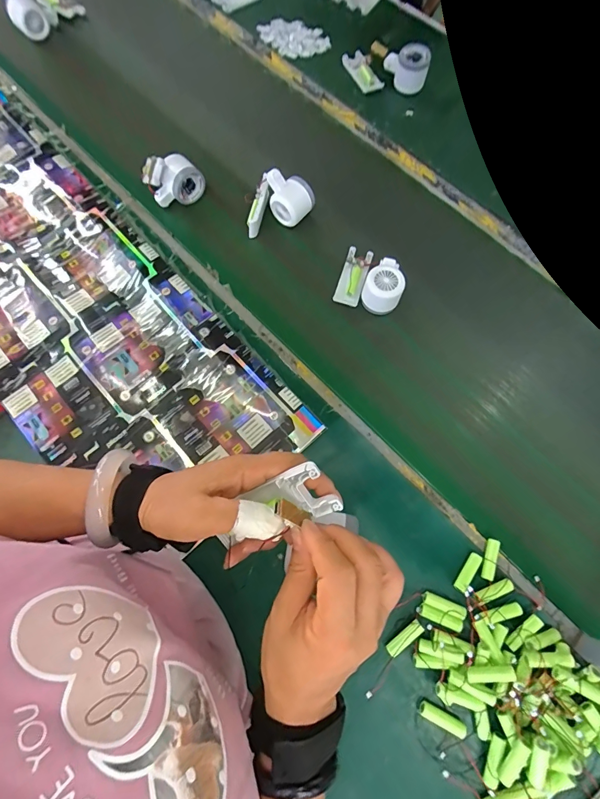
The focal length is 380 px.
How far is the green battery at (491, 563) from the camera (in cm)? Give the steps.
Endpoints: (494, 539), (486, 580)
Actual size ~ 5.3 cm
Size in pixels = sqrt((494 - 486)**2 + (580 - 539)**2) = 42 px
Distance = focal length * actual size / size in pixels = 380 * 5.3 / 42 = 48.0 cm
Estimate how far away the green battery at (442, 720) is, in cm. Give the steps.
Endpoints: (418, 706), (467, 734)
Actual size ~ 6.3 cm
Size in pixels = sqrt((467 - 418)**2 + (734 - 706)**2) = 56 px
Distance = focal length * actual size / size in pixels = 380 * 6.3 / 56 = 42.8 cm
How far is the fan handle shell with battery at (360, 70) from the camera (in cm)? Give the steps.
Endpoints: (346, 53), (370, 93)
Actual size ~ 9.3 cm
Size in pixels = sqrt((370 - 346)**2 + (93 - 53)**2) = 47 px
Distance = focal length * actual size / size in pixels = 380 * 9.3 / 47 = 75.2 cm
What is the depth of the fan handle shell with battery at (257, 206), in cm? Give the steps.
Endpoints: (267, 179), (248, 238)
Actual size ~ 10.2 cm
Size in pixels = sqrt((267 - 248)**2 + (238 - 179)**2) = 62 px
Distance = focal length * actual size / size in pixels = 380 * 10.2 / 62 = 62.5 cm
